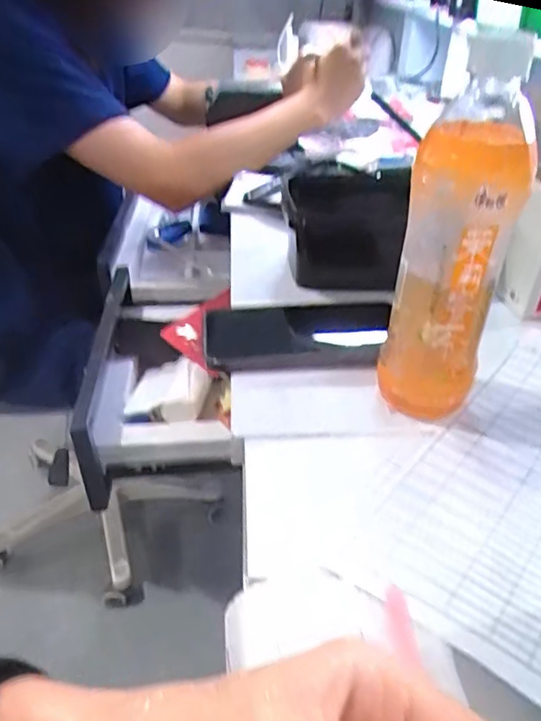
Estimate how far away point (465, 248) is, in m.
0.316
